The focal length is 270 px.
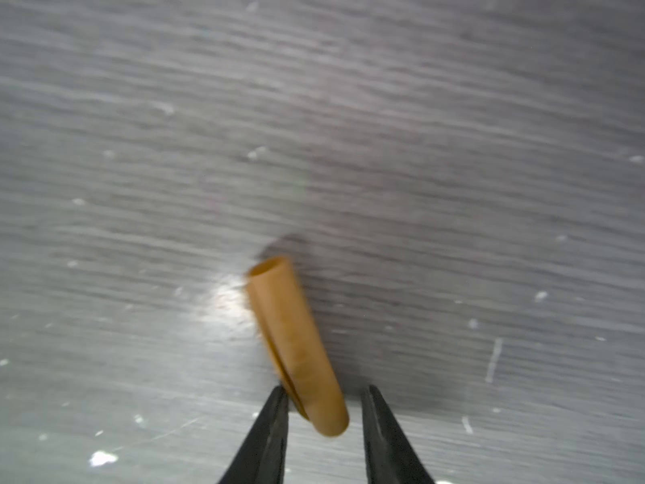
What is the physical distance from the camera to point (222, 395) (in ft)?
0.32

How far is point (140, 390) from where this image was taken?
0.10 meters

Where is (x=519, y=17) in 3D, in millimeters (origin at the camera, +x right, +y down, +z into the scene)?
(46, -49, 63)

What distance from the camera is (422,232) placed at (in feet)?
0.26

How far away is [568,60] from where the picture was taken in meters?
0.06

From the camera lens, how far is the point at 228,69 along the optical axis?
0.07 metres

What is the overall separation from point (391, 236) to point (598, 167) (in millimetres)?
57

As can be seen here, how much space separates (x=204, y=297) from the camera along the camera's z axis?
3.46 inches

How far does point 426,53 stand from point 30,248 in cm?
12.6

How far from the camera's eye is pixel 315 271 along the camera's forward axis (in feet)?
0.27

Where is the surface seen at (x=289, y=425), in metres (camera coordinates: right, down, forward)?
(-0.012, 0.064, 0.101)

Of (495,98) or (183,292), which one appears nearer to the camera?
(495,98)

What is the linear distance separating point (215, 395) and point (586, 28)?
146 millimetres

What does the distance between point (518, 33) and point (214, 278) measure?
101 millimetres

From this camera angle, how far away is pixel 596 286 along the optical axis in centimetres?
7.9

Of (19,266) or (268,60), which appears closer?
(268,60)
